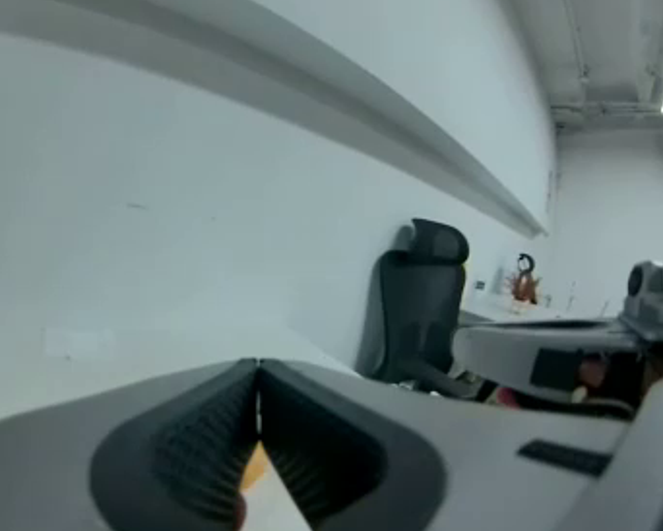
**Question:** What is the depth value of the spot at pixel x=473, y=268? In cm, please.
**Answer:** Approx. 193.8 cm.

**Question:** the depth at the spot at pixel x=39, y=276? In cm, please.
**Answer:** Approx. 38.2 cm.

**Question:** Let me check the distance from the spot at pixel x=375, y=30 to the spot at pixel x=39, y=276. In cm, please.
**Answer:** Approx. 98.0 cm.

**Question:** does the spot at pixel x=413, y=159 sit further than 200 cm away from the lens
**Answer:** Nope.

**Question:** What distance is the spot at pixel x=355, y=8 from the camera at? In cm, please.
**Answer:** Approx. 57.6 cm.

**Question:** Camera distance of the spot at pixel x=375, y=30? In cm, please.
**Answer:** Approx. 63.9 cm.

